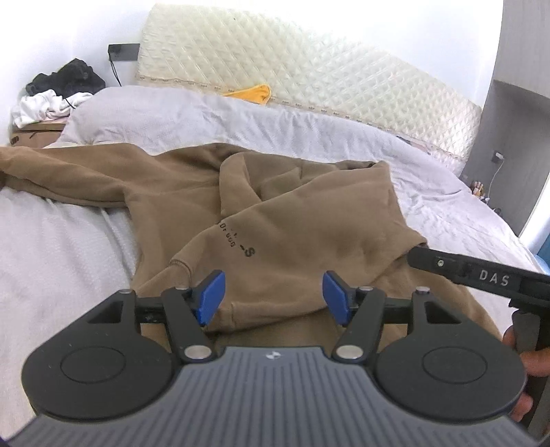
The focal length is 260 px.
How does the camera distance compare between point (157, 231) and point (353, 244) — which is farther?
point (353, 244)

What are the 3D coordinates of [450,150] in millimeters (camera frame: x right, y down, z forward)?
(969, -395, 1176)

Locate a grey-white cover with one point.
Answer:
[52,261]

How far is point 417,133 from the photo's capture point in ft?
3.66

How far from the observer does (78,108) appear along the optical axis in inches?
22.73

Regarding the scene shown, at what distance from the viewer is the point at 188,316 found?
3.13 inches

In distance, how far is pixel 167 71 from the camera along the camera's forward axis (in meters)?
0.86

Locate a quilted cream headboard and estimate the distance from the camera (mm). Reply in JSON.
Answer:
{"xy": [327, 79], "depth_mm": 969}

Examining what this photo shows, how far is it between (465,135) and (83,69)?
202.2 cm

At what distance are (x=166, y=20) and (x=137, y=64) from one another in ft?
0.80

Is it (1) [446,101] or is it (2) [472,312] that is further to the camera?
(1) [446,101]

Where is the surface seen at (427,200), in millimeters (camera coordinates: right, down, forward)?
(555, -76, 844)

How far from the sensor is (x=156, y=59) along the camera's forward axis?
83.3 centimetres

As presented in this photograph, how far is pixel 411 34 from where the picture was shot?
925 mm

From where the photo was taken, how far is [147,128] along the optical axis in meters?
0.61

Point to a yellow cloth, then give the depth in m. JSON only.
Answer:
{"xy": [253, 93], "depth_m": 0.908}

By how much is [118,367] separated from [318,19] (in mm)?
1276

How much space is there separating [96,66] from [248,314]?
1321 millimetres

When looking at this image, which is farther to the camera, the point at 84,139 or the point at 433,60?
the point at 433,60

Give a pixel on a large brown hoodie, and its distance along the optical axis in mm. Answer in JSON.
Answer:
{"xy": [303, 220], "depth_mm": 351}

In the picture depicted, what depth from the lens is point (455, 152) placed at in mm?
1188

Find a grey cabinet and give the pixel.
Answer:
(509,144)
